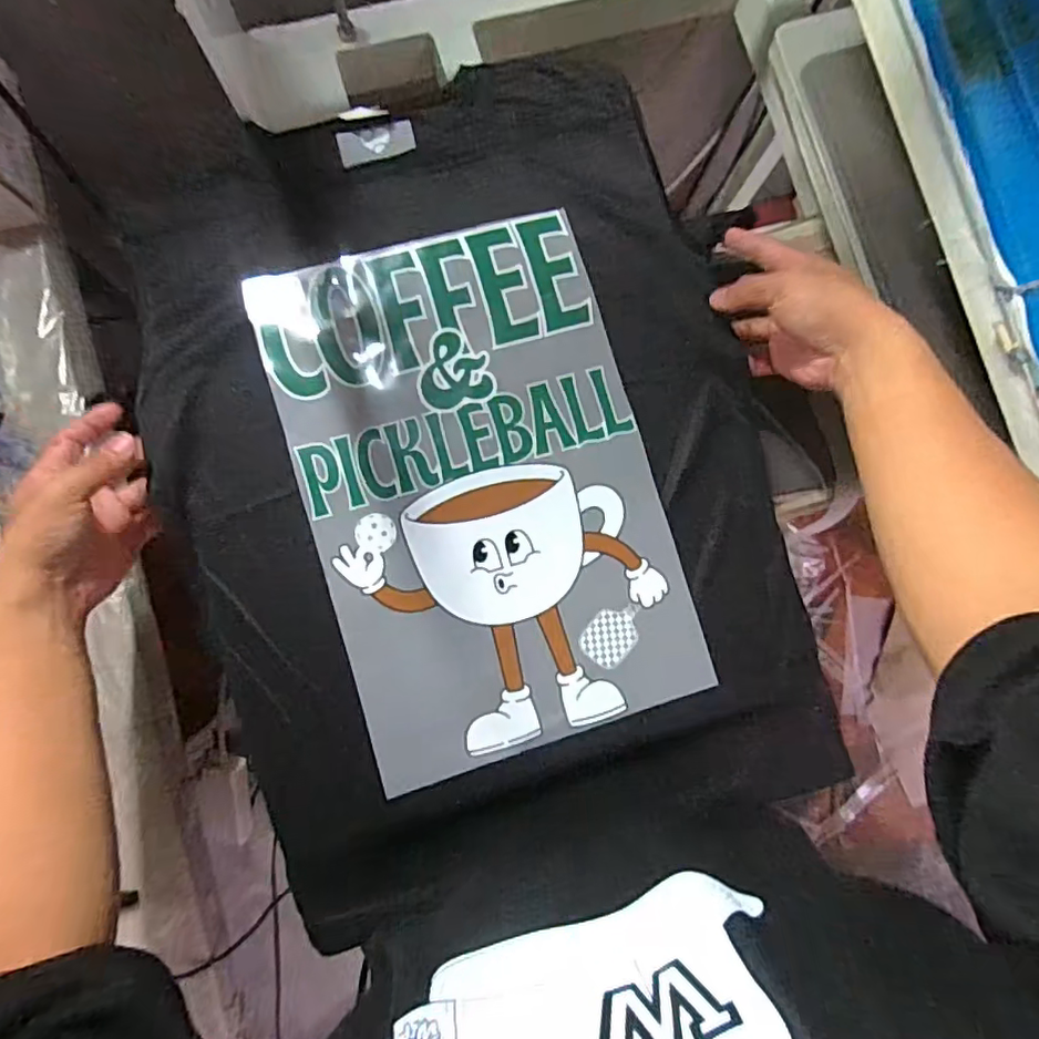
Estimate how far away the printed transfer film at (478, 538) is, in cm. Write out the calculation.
Edges: (400, 242), (544, 746)
True span ≈ 38.2 cm
Span in pixels = √((544 - 400)² + (746 - 242)²) = 524 px
Focal length ≈ 630 px
Depth = focal length × true span / span in pixels = 630 × 38.2 / 524 = 45.9 cm
